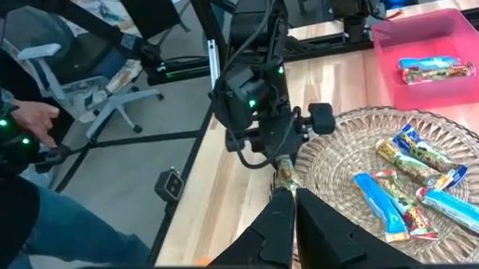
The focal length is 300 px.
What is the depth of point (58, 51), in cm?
205.6
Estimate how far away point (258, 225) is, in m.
0.076
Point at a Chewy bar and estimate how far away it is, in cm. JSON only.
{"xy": [473, 218], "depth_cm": 39.9}
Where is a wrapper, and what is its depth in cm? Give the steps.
Pixel: (376, 196)
Opposite edges: (363, 173), (400, 240)
Size in the image = sqrt((400 - 363)**2 + (240 - 173)**2) = 77 px
Physical size ~ 11.7 cm
Distance from the camera = focal length * physical size / size in the image = 300 * 11.7 / 77 = 45.6 cm
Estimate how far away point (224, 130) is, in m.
0.717
